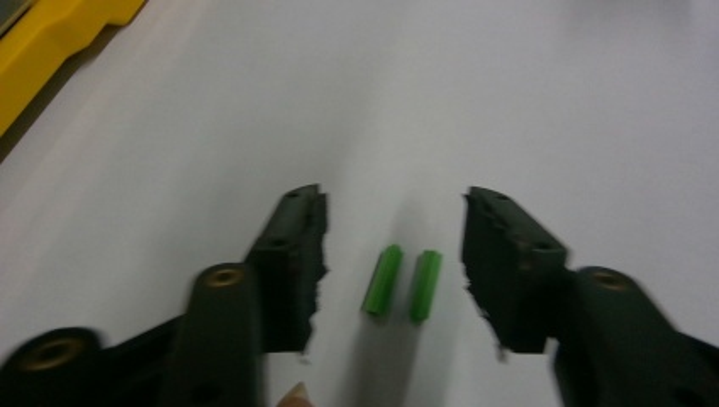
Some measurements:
Question: What is the depth value of the spot at [302, 294]?
Answer: Approximately 7.7 cm.

Question: Camera distance of the spot at [172, 44]?
Answer: That's 17.3 cm.

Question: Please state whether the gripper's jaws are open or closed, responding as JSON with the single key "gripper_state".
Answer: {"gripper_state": "open"}

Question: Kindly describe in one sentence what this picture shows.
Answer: The picture shows the black jaws of a gripper on either side of small green pieces lying on a pale surface, with part of a yellow object visible in the upper left corner.

Question: Work out how far the spot at [104, 39] is from the camera's viewpoint.
Answer: That's 17.3 cm.

Question: Need depth of the white tabletop located at [509, 102] from the camera.
Answer: About 16.6 cm from the camera.

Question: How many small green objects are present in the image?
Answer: Two green objects.

